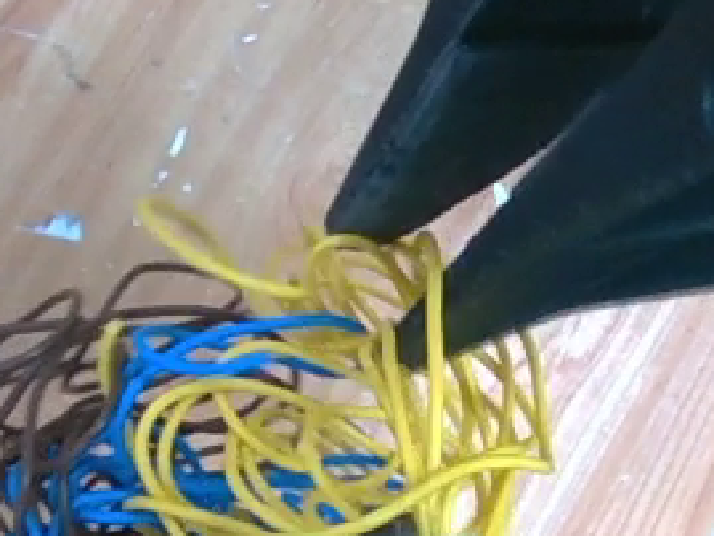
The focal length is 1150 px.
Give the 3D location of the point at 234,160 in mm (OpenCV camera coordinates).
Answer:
(-36, -31, 350)

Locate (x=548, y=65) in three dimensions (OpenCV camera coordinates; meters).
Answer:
(0.027, -0.028, 0.166)

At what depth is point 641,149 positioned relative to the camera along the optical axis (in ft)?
0.419

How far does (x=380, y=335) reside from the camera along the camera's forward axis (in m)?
0.170

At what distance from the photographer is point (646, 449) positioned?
364 mm

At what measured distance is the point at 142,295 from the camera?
340mm

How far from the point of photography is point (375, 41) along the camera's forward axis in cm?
36.3

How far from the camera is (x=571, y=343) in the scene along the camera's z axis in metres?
0.363

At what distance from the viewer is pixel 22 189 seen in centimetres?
33.8

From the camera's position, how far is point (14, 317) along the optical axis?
1.093ft

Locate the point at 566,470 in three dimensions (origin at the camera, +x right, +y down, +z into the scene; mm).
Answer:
(67, 65, 359)

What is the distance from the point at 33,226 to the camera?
33.7 cm
